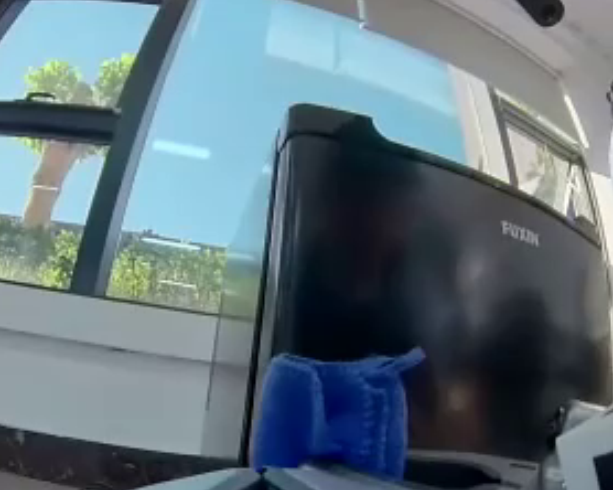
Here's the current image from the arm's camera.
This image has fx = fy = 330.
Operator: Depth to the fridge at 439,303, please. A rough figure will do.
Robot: 23 centimeters.
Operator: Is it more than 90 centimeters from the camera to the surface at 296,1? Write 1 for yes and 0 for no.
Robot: 1
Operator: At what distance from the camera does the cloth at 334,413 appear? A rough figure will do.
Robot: 14 centimeters.
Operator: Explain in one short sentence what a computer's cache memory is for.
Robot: Cache memory keeps frequently used data close to the processor so it can be accessed faster.
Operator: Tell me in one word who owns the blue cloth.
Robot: Unknown
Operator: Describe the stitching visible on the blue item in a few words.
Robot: Blue stitches along the edge
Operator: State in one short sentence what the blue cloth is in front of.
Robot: The blue cloth is in front of the black fridge.
